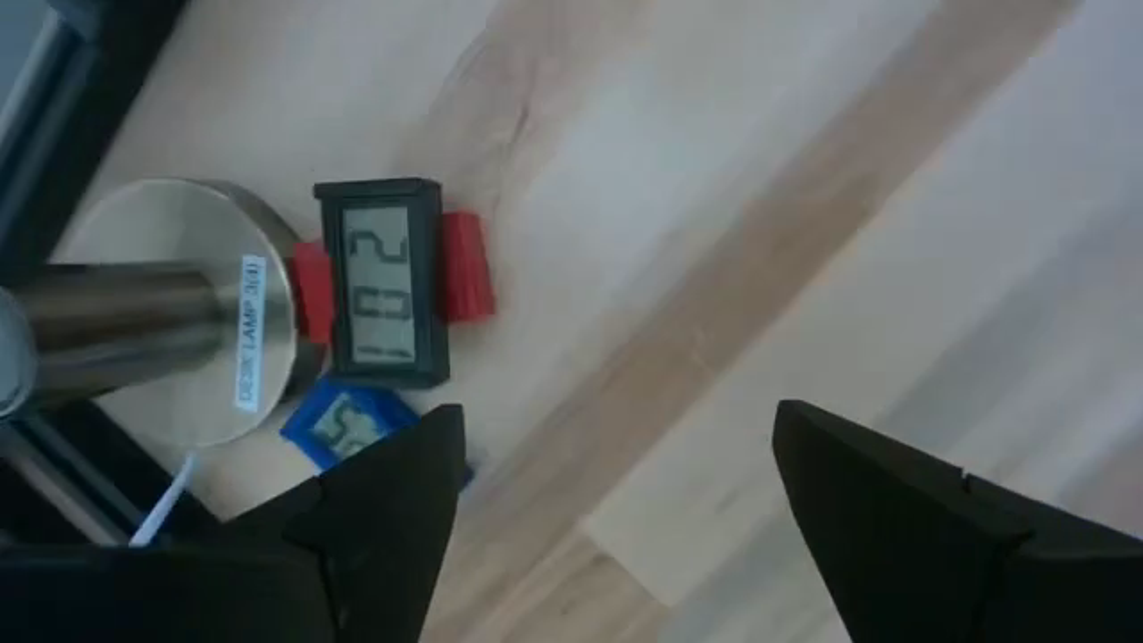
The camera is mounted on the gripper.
Query: Which would hide a smaller part of the camera image when carried close to the lens, the grey display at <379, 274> or the brushed-metal round stand at <129, 313>?
Options: the brushed-metal round stand | the grey display
Result: the grey display
Query: If the left arm grips the grey display across its width and the right arm grips the brushed-metal round stand at <129, 313> the same way, which arm's gripper is open narrower, left arm or right arm?
Options: left arm | right arm
Result: left arm
Query: To put the grey display at the image centre by turning the camera, should the camera turn right or left?
Options: left | right
Result: left
